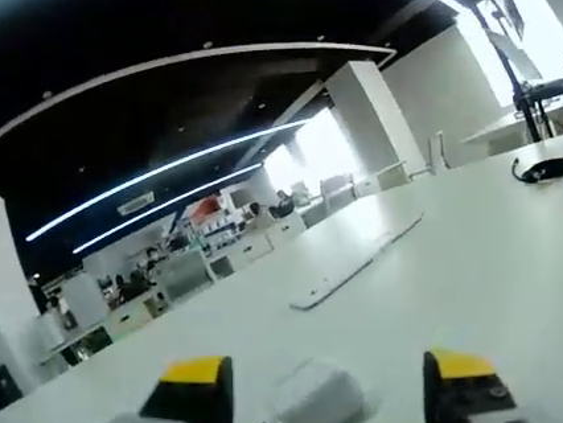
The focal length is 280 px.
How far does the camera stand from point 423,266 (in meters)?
0.277

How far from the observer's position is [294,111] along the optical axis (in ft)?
18.194

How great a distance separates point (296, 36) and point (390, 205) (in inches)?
134.87

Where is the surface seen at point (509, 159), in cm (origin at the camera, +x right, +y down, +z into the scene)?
(56.0, -14.3, 51.5)

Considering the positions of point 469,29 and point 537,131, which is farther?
point 469,29

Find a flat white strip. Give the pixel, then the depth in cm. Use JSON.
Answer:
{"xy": [358, 262], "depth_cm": 40.5}

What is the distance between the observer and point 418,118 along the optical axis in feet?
15.848

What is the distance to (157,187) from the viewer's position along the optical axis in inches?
224.44

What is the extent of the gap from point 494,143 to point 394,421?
242.7 centimetres

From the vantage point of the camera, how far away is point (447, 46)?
3.638 metres

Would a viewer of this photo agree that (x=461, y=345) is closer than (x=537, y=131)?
Yes

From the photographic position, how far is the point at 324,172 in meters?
6.166

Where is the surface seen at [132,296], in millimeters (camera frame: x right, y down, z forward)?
(-1539, 823, 2450)

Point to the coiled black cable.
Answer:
(543, 169)

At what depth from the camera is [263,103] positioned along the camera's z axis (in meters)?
4.726

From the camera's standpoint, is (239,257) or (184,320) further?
(239,257)

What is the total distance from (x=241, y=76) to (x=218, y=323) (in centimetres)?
380.7

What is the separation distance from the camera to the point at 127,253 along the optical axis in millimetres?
5590

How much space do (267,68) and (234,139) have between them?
6.644 ft
